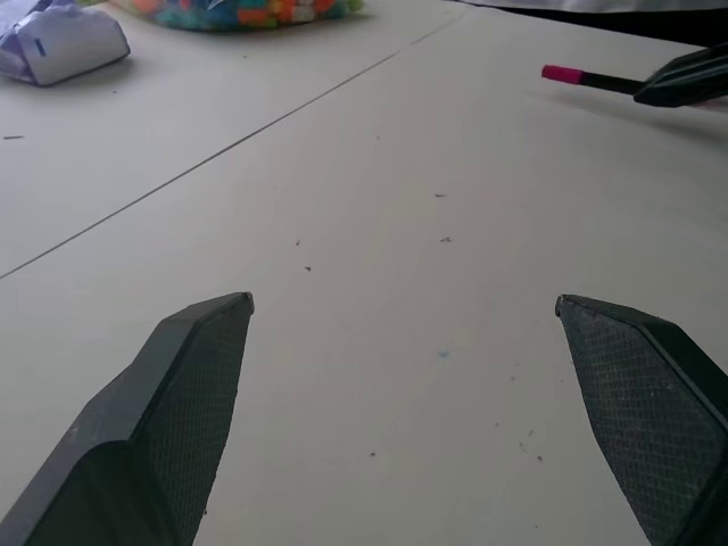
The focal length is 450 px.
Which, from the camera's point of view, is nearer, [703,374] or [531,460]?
[703,374]

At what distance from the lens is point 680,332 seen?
0.247ft

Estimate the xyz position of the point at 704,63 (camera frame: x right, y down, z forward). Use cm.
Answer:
(22.3, -13.9, 28.9)

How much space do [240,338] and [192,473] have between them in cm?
3.1

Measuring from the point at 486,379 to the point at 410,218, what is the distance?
0.347ft

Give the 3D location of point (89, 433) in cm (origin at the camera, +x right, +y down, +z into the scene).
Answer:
(-3.6, 2.1, 5.7)

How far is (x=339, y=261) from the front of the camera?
0.22 m

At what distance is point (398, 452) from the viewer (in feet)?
0.50

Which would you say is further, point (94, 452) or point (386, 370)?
point (386, 370)

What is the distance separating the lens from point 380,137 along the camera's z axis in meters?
0.32

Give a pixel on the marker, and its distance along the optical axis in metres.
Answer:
(590, 79), 0.347 metres

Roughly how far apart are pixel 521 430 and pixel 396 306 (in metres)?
0.07

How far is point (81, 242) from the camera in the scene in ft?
0.73

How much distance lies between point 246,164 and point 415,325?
15.8 cm

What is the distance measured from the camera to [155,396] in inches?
2.44

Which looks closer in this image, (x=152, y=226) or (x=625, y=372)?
(x=625, y=372)

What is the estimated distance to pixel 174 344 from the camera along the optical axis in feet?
0.23

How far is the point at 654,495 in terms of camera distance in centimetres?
7.0
